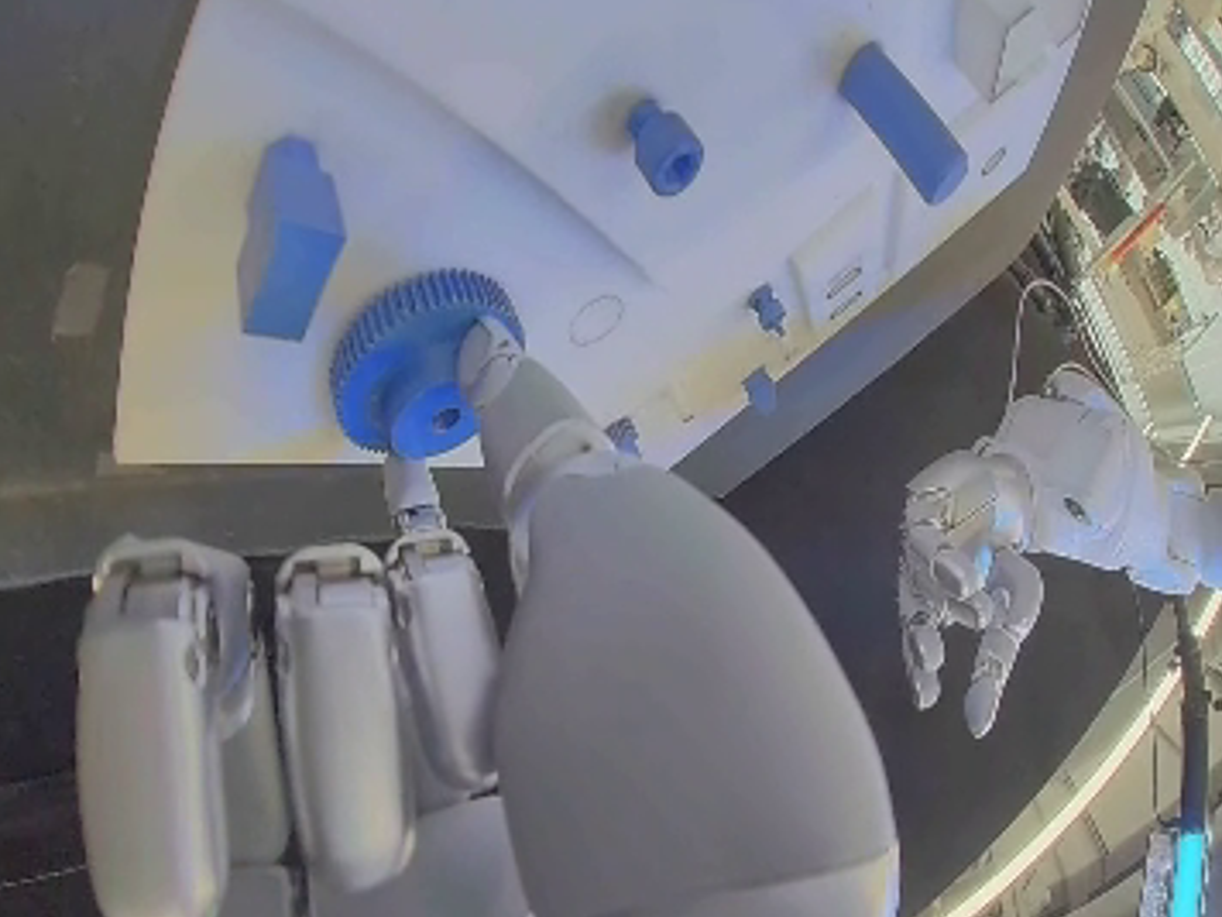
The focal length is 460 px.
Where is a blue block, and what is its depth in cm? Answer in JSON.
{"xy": [286, 235], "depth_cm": 6.1}
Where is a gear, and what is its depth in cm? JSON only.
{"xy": [423, 358], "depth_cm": 12.6}
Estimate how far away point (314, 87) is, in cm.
6.3
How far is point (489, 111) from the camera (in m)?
0.073
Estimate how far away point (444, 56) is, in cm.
6.1
